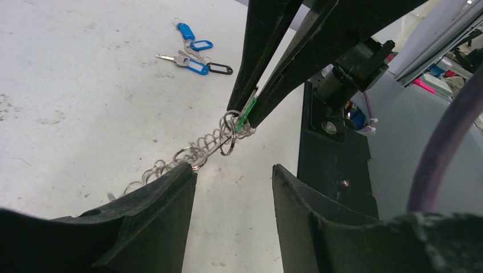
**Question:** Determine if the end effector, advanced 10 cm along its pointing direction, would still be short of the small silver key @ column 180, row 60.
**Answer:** yes

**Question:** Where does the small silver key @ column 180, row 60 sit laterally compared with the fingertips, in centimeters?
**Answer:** 9.5 cm to the left.

